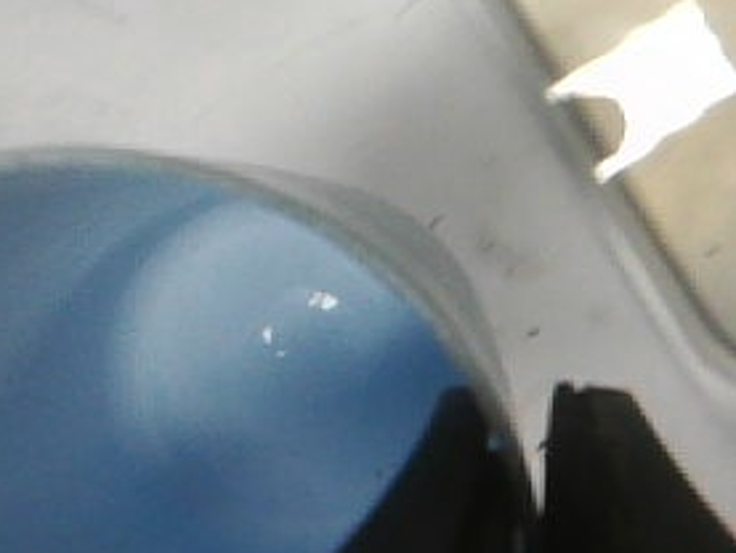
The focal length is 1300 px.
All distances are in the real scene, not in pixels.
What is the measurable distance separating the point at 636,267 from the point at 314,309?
6.3 cm

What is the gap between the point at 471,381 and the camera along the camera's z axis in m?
0.12

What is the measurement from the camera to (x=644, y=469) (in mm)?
102

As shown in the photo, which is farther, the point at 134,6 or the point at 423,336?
the point at 134,6

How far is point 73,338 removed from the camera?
18.6 cm

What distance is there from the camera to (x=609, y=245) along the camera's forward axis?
10.36 inches

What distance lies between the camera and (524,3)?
22.4 centimetres

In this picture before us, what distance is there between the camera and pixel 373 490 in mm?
196

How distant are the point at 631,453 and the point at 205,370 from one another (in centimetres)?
10.4

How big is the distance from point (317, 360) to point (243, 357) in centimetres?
1.1

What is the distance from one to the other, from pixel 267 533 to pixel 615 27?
0.10 meters

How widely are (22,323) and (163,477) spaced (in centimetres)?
3.3

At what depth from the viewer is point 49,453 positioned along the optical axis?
0.589 feet

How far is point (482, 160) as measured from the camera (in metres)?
0.27

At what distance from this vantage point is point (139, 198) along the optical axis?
0.18m

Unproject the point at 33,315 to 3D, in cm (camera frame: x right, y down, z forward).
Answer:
(-4.3, 0.5, 17.7)

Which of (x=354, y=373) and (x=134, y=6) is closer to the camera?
(x=354, y=373)

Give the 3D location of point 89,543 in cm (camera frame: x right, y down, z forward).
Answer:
(-3.5, 3.4, 17.8)

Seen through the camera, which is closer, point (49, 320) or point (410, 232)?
point (49, 320)

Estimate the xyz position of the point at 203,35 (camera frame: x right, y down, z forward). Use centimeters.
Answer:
(-3.3, -4.9, 27.1)

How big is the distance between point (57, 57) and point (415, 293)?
5.53 inches
